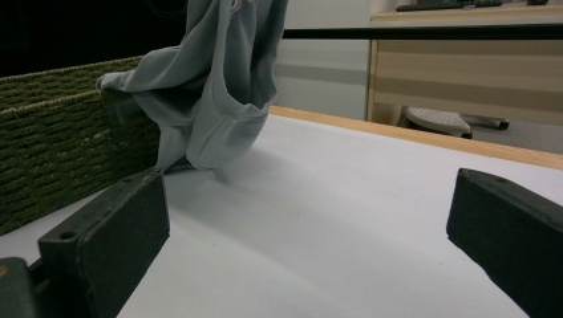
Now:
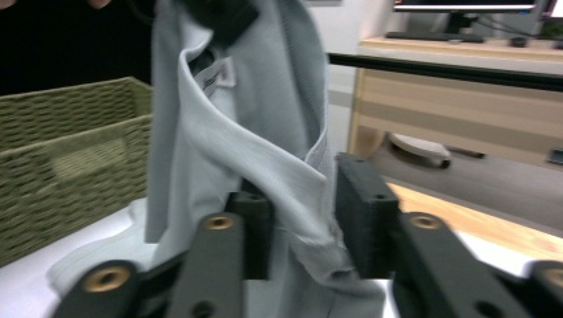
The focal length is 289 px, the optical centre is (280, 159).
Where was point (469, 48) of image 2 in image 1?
[486, 11]
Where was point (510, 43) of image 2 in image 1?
[529, 2]
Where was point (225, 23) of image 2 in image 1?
out of view
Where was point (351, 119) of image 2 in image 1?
[367, 97]
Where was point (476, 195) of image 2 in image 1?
hidden
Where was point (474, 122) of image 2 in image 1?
[495, 87]
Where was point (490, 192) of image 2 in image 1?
hidden
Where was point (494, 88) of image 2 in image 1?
[514, 49]
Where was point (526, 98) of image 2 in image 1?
[550, 56]
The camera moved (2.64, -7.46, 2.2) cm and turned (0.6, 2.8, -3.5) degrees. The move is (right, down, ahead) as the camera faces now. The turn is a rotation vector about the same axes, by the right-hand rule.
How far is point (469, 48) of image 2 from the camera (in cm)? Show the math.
In image 1: (486, 11)
Lens distortion: small
With the camera's turn undone = (486, 11) rotated by (-0.6, -2.8, 3.5) degrees = (473, 32)
Parallax in y = 32 − 48 = -16 px
Pixels from centre = 32 − 159 = -127 px
Depth = (focal length × move down − pixels from centre × move ahead) ÷ parallax = (289 × (-7.46) − (-127) × 2.2) ÷ (-16) = (-2155.94 − (-279.4)) ÷ (-16) = -1876.54 ÷ (-16) = 117.3 cm
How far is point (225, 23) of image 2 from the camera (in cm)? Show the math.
In image 1: out of view, so can't triangulate
Depth by eye ≈ 12.6 cm
